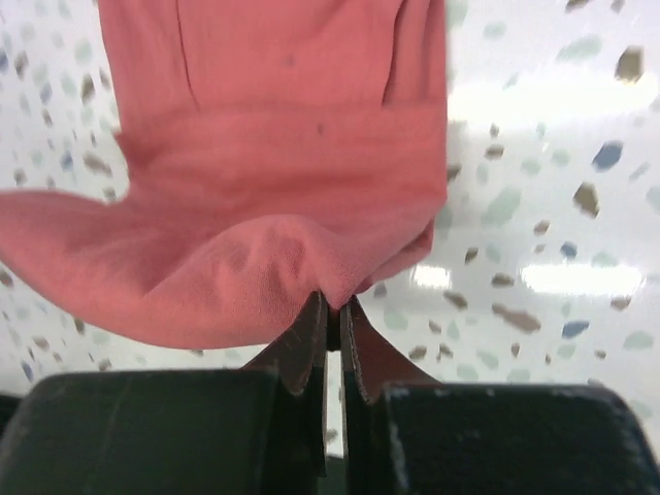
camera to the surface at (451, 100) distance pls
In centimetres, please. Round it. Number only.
24
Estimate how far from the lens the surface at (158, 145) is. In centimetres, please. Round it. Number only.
30
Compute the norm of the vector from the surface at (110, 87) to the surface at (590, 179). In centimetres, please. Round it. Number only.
35
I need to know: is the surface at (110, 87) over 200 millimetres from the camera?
yes
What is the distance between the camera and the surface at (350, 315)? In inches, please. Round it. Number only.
5
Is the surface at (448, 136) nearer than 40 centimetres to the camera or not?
yes
